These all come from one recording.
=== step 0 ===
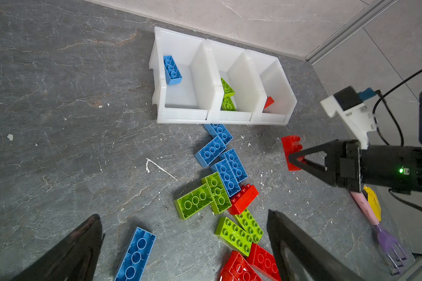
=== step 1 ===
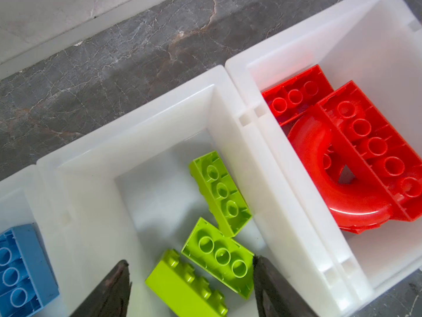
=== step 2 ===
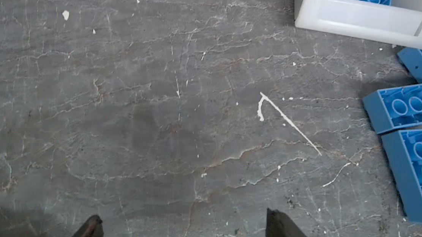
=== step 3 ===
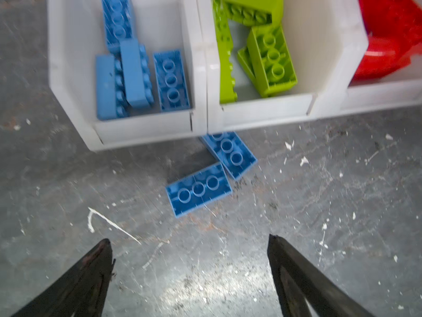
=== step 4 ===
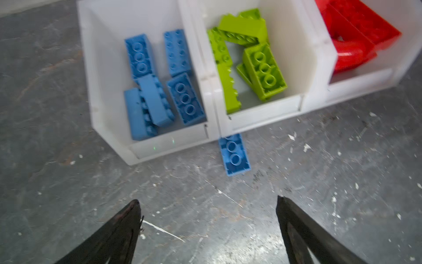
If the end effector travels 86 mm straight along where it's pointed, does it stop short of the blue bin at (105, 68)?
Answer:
yes
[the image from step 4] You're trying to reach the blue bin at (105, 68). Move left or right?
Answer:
left
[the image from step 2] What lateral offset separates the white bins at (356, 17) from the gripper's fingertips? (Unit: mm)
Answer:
right 150 mm
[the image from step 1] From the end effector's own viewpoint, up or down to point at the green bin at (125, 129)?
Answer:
up
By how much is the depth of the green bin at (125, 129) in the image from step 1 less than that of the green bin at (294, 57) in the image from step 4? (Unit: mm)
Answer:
68 mm
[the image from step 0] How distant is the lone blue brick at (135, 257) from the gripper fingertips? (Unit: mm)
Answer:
around 199 mm
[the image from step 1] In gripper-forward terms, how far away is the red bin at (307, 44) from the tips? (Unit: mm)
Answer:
around 88 mm
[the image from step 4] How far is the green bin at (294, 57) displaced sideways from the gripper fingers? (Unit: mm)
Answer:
right 105 mm
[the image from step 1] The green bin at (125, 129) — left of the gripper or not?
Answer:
yes
